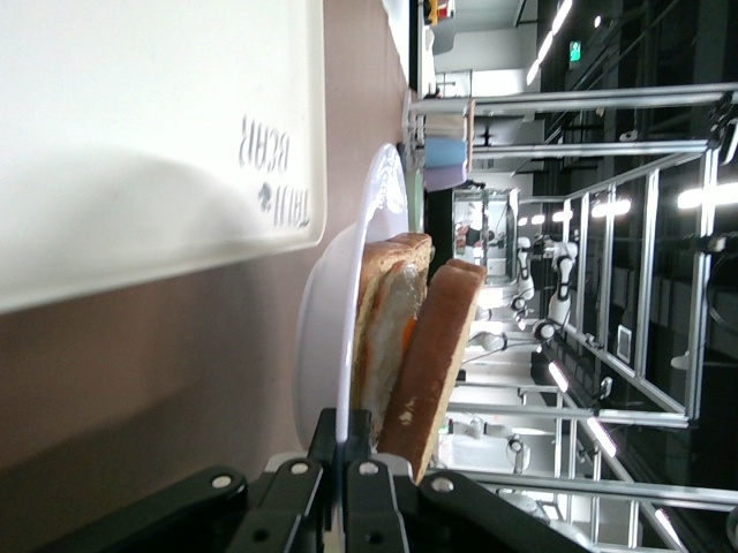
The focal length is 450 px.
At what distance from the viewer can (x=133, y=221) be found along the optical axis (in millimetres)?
176

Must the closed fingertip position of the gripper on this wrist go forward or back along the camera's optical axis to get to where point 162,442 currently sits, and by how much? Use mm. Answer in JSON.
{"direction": "forward", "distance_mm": 32}

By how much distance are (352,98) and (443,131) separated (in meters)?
0.653

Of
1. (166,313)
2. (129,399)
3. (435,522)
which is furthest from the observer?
(166,313)

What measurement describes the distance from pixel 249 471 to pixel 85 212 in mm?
196

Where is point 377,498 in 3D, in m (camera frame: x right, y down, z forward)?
(0.001, 0.051, 0.105)

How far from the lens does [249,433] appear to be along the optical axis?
0.927 ft

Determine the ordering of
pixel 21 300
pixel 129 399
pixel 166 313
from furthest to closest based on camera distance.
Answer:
1. pixel 166 313
2. pixel 129 399
3. pixel 21 300

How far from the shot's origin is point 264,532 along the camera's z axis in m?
0.088

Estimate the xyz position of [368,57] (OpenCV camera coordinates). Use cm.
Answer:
(-0.6, -33.2, 65.7)

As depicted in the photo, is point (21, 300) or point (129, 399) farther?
point (129, 399)

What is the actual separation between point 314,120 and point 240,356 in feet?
0.740

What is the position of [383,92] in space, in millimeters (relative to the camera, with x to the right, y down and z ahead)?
(20, -344, 811)

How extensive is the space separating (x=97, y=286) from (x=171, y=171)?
6.7 cm

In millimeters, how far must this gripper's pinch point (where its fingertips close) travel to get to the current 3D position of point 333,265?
69

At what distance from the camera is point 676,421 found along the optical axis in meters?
1.815

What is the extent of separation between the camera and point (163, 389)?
7.76 inches

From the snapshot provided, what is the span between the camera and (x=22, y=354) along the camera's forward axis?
132 mm

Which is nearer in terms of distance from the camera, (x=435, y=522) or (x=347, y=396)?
(x=435, y=522)

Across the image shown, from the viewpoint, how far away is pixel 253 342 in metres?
0.287

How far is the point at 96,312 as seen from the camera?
0.159 meters

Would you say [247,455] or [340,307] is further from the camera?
[247,455]

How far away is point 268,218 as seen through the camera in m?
0.307

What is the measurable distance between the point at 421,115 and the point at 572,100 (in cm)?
44.0

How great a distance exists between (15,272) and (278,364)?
8.50 inches

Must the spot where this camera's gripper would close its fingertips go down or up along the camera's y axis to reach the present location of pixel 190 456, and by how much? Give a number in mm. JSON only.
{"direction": "down", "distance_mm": 24}

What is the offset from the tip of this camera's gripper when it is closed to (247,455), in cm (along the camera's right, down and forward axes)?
(-6.9, 4.8, 11.7)
